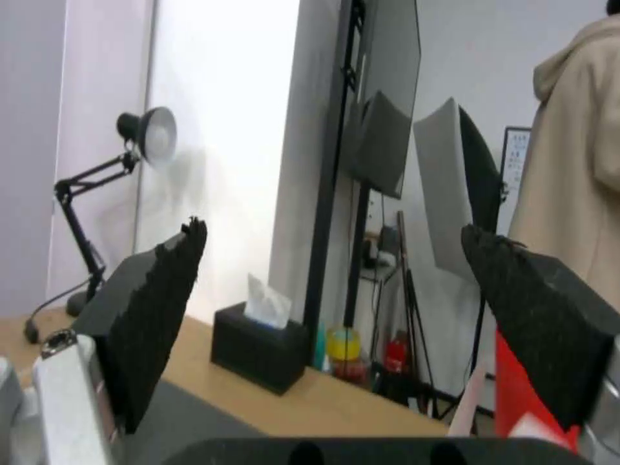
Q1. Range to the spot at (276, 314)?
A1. From the viewpoint of this photo, the spot at (276, 314) is 739 mm away.

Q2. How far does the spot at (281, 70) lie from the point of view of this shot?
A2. The spot at (281, 70) sits 843 mm from the camera.

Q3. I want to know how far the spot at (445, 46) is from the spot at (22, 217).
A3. distance from the spot at (445, 46) to the spot at (22, 217) is roughly 3114 mm

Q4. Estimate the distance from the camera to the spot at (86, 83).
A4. The spot at (86, 83) has a depth from the camera of 1131 mm.

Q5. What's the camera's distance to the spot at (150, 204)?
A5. The estimated depth of the spot at (150, 204) from the camera is 1057 mm.

